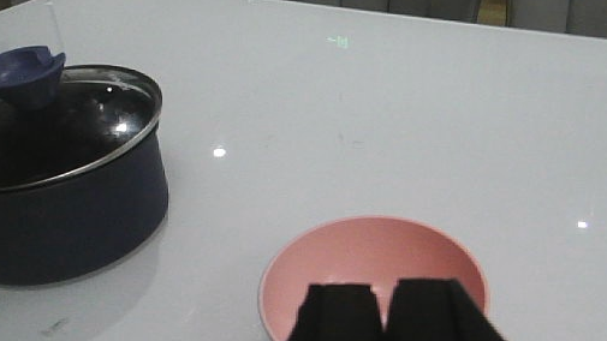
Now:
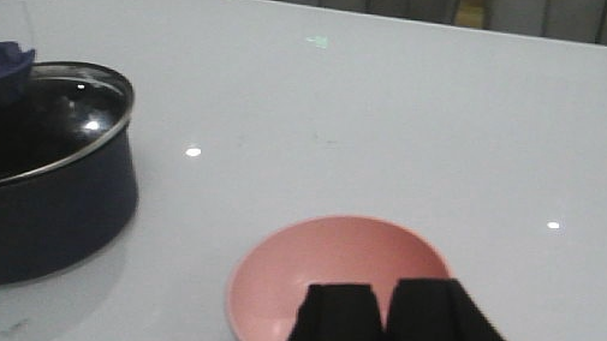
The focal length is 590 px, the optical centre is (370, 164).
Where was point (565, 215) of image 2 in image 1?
[594, 214]
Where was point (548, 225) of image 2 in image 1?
[577, 224]
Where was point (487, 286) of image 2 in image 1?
[517, 286]
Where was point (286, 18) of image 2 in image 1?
[309, 19]
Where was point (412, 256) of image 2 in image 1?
[442, 257]
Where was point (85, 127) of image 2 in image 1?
[116, 130]
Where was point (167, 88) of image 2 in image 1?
[193, 90]
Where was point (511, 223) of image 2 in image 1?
[540, 223]
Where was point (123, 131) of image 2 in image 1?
[152, 133]
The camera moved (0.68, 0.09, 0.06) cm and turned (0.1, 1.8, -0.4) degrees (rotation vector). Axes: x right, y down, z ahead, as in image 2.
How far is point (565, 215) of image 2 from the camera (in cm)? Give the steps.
In image 1: (594, 214)
Lens distortion: small
Without the rotation = (594, 214) rotated by (-0.1, -1.8, 0.4) degrees = (573, 216)
Disparity in x = 573 − 565 = 8 px, too small to triangulate
Depth by eye ≈ 51.4 cm
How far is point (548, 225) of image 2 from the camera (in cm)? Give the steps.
In image 1: (577, 224)
Lens distortion: small
Without the rotation = (577, 224) rotated by (-0.1, -1.8, 0.4) degrees = (556, 226)
Disparity in x = 556 − 548 = 8 px, too small to triangulate
Depth by eye ≈ 50.2 cm
